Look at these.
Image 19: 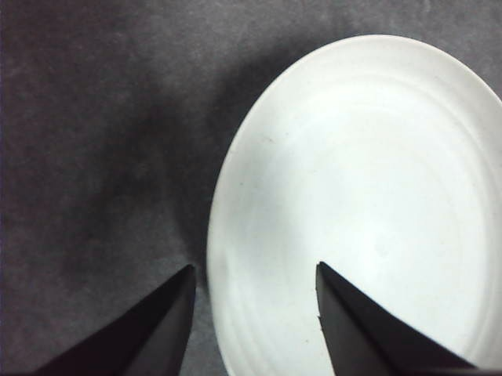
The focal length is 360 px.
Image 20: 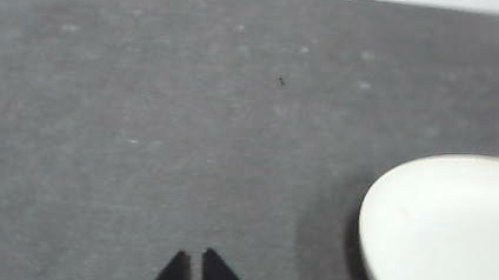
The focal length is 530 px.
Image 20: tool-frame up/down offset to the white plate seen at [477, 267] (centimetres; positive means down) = 10
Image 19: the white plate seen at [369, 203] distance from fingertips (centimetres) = 10
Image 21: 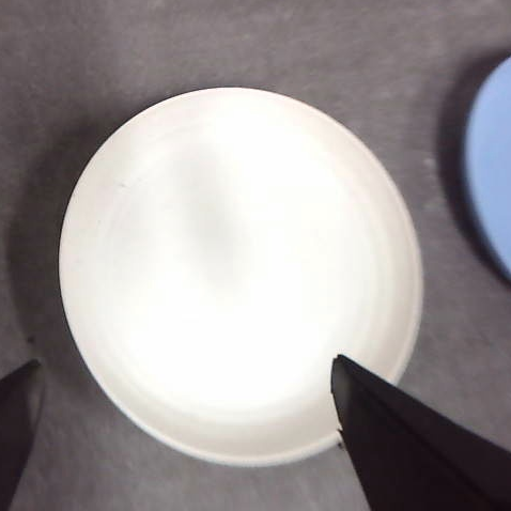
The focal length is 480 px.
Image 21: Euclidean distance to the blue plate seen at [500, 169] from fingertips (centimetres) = 30
